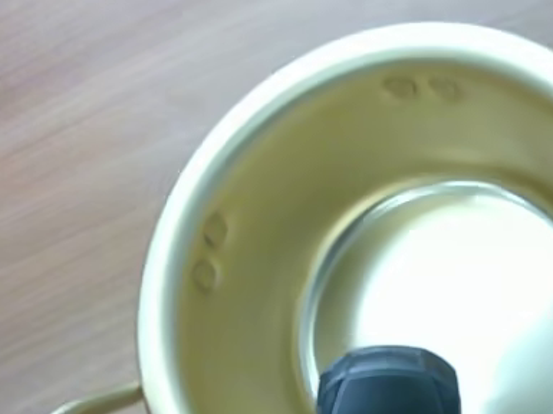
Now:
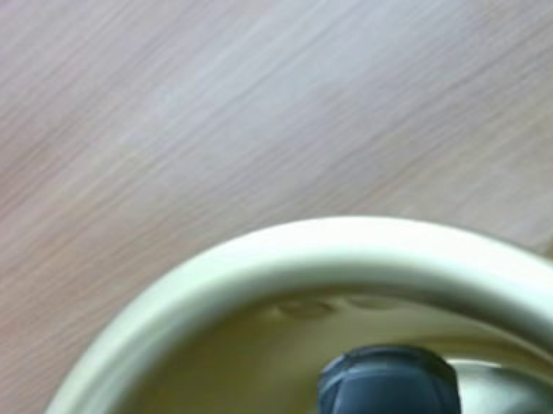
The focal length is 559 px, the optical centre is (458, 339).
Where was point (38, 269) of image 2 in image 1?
[156, 95]
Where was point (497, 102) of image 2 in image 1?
[549, 27]
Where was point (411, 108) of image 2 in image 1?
[488, 22]
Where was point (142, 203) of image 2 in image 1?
[262, 57]
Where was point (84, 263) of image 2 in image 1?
[200, 95]
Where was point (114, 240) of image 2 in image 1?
[231, 81]
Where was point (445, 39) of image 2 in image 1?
out of view
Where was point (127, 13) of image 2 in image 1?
out of view
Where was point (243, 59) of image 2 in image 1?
out of view
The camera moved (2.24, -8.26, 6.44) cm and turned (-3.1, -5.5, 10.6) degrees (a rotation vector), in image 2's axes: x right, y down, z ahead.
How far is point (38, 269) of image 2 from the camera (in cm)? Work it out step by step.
In image 1: (156, 95)
Lens distortion: too large to triangulate
Estimated depth ≈ 22.2 cm
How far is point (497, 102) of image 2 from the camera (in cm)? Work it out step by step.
In image 1: (549, 27)
Lens distortion: small
With the camera's turn undone = (549, 27) rotated by (3.1, 5.5, -10.6) degrees = (543, -36)
Shift in y = -36 - 102 = -138 px
Pixels from centre = -36 - 339 = -375 px
Depth = (focal length × move down - pixels from centre × move ahead) / shift = (559 × (-8.26) - (-375) × 6.44) / (-138) = (-4617.34 - (-2415)) / (-138) = -2202.34 / (-138) = 16.0 cm
